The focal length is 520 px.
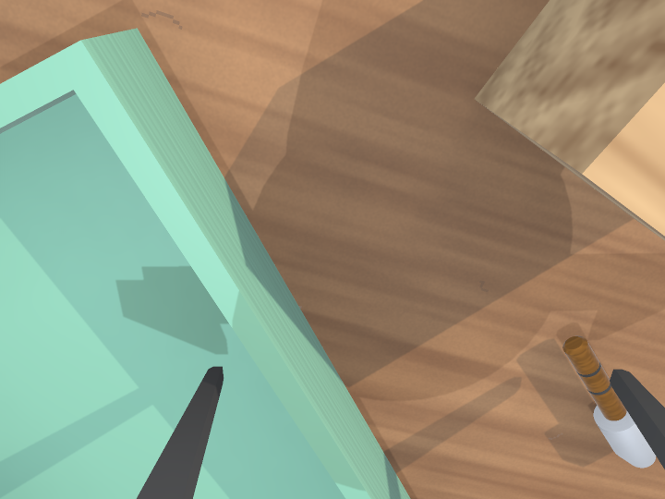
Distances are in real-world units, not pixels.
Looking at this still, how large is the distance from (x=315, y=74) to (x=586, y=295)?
3.51 inches

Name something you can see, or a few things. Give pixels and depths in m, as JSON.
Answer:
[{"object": "tray", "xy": [141, 308], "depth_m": 0.131}, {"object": "plug", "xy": [609, 406], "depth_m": 0.141}]

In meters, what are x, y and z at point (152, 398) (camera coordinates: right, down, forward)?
(-0.049, 0.041, 0.144)

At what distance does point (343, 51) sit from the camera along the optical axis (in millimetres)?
108

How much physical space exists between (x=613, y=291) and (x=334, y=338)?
0.07 metres

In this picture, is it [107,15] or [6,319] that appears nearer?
[107,15]

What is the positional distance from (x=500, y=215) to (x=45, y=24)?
106 mm

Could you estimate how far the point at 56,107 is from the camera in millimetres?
108

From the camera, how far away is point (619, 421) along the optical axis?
0.14 metres

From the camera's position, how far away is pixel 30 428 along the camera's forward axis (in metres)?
0.15

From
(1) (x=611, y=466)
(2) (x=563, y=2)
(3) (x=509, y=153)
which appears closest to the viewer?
(2) (x=563, y=2)

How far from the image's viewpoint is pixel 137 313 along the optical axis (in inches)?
5.17

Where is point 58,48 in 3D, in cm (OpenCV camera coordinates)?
(-5.6, -4.1, 10.6)

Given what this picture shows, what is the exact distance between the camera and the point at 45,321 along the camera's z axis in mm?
131

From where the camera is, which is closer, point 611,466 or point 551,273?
point 551,273

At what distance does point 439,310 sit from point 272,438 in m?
0.06

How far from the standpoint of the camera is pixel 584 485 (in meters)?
0.17

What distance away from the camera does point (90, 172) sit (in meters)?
0.12
